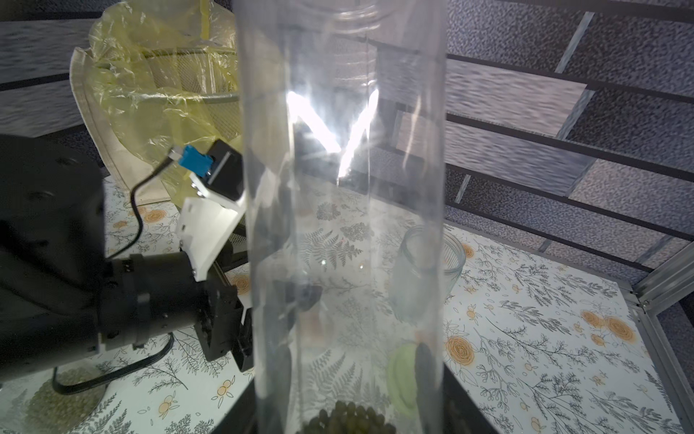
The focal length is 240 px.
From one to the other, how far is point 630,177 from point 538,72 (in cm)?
24.0

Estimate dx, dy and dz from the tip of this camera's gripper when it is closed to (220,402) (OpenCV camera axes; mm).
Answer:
(-157, 156, 197)

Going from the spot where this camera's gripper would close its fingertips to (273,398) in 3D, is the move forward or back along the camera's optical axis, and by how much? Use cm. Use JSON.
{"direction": "back", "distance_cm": 1.9}

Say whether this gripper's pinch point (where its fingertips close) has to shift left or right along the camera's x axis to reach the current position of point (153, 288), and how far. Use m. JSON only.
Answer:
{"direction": "left", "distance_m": 0.134}

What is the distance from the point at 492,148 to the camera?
0.491m

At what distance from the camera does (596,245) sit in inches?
19.76

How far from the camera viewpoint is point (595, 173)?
443 millimetres

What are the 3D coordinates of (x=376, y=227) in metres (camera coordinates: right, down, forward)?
(0.008, 0.003, 0.080)

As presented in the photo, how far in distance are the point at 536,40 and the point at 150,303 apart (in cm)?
57.6

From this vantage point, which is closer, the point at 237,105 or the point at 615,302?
the point at 237,105

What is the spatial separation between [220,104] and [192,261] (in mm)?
166

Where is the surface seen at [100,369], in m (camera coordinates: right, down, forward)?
(-0.313, 0.175, 0.302)

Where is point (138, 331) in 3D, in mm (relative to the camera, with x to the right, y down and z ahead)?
(-141, 70, 161)

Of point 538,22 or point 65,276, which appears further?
point 538,22

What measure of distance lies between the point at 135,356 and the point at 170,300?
242 mm

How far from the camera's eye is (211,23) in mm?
389

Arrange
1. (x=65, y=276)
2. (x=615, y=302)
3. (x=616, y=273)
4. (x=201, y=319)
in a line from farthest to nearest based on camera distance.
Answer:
(x=616, y=273)
(x=615, y=302)
(x=201, y=319)
(x=65, y=276)

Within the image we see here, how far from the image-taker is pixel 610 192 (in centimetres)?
44.7

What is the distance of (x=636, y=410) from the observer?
0.326m

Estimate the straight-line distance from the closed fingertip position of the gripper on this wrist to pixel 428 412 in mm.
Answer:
35

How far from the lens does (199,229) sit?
0.184m

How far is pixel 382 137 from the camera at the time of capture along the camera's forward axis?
0.089 m

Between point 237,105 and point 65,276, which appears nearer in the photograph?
point 65,276

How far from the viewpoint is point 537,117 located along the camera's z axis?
0.435 m

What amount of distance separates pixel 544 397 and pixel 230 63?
66.9 cm

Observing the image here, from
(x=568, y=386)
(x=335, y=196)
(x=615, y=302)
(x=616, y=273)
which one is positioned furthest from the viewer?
(x=616, y=273)

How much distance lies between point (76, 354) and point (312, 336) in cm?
18.0
